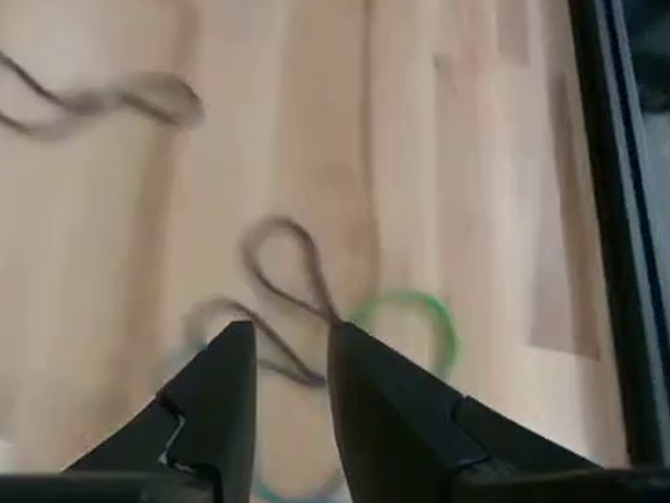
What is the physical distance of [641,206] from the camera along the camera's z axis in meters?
0.337

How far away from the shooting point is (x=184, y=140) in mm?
276

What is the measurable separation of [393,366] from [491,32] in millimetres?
336

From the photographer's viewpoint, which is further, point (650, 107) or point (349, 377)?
point (650, 107)

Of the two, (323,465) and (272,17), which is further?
(272,17)

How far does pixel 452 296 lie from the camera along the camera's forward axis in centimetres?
29.7

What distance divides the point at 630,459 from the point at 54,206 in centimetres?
28.5

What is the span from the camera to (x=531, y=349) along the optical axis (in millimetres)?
302

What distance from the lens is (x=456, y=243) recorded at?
1.014ft

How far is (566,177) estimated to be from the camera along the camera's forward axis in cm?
35.2

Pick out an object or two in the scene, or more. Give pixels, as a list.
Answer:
- dark looped band [289,274]

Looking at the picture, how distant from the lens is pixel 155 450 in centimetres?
6.2

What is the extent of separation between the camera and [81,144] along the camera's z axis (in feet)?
0.840

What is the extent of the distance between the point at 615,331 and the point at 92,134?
0.894ft

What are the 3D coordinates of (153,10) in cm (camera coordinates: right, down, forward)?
(-9.3, -12.4, 29.6)

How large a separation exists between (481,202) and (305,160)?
0.315ft

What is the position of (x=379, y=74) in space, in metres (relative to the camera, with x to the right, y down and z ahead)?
(0.023, -0.096, 0.332)

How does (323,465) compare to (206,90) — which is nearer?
(323,465)
